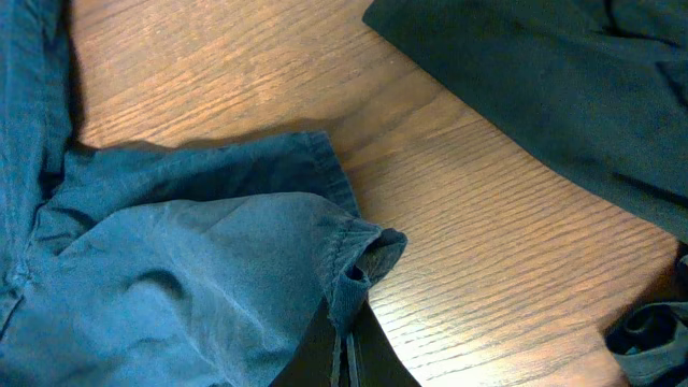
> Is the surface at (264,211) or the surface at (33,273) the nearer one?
the surface at (264,211)
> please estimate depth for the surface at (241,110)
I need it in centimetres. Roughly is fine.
27 centimetres
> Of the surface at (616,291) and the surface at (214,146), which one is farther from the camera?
the surface at (214,146)
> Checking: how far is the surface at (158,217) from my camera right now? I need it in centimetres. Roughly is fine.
25 centimetres
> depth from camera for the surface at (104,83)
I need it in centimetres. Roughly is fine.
29 centimetres
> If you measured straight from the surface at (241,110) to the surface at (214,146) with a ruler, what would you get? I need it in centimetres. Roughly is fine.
3 centimetres
